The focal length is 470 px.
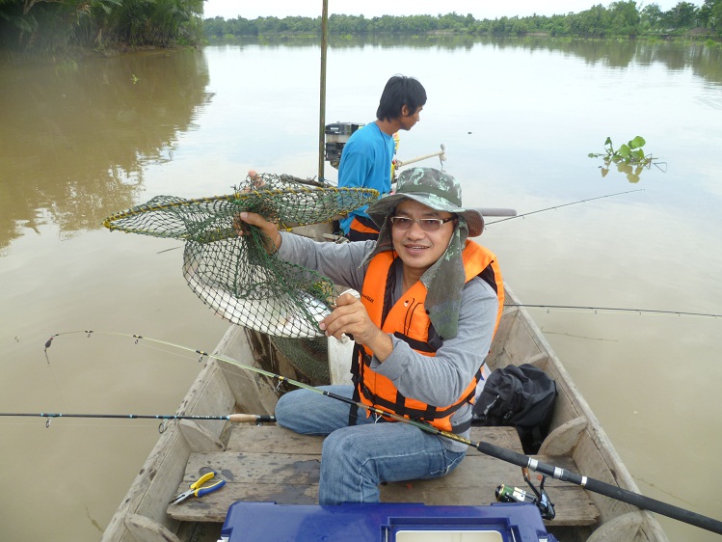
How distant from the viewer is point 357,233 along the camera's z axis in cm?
450

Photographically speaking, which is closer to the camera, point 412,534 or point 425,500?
point 412,534

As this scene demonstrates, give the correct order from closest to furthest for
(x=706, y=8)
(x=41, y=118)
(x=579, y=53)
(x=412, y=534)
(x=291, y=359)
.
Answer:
(x=412, y=534) → (x=291, y=359) → (x=41, y=118) → (x=579, y=53) → (x=706, y=8)

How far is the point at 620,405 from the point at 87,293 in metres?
6.13

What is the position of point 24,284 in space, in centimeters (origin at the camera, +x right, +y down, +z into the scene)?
(-420, 17, 591)

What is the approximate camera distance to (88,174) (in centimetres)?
982

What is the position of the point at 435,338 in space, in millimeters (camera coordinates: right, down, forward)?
(333, 305, 2125)

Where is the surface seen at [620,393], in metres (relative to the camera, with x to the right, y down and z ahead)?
(2.60, 1.23, 4.75)

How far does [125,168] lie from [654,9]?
86.0 metres

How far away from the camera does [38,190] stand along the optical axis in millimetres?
8818

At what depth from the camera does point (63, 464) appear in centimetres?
370

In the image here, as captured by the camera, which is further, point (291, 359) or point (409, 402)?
point (291, 359)

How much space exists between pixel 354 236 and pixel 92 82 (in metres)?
21.4

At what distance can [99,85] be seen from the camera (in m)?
20.0

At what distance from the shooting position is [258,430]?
9.76 ft

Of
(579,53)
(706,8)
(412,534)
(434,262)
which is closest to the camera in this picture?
(412,534)

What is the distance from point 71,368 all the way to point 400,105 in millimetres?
4028

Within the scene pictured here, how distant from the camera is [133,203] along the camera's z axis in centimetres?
846

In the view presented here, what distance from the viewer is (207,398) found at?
10.2ft

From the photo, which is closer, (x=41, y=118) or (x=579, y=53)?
(x=41, y=118)

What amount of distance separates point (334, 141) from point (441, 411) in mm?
4813

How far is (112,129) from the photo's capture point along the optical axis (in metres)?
13.2

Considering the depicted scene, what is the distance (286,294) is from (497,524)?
142 centimetres
